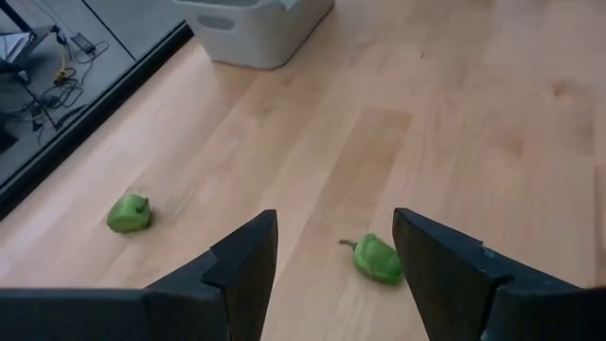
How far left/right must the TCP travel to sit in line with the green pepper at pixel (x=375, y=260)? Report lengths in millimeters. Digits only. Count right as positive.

36

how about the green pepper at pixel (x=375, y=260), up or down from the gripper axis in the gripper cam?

down

